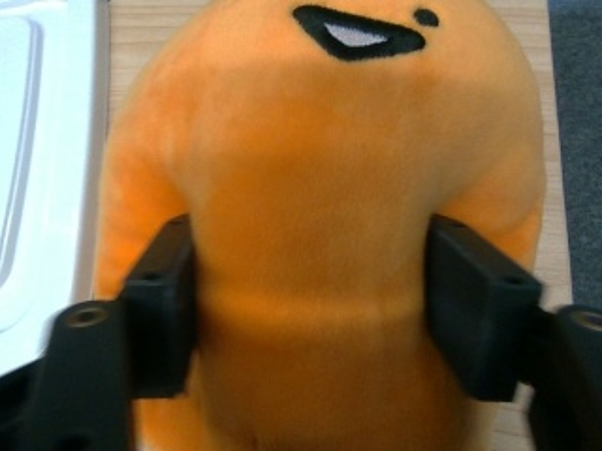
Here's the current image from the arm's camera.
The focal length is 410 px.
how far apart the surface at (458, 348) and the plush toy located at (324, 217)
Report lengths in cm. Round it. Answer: 4 centimetres
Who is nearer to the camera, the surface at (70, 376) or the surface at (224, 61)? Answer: the surface at (70, 376)
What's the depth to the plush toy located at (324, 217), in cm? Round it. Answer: 9 centimetres
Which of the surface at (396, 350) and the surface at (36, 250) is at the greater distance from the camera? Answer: the surface at (36, 250)
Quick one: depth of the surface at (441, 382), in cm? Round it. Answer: 9 centimetres
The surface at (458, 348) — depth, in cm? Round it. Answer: 8 centimetres
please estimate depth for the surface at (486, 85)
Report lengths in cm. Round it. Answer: 10 centimetres
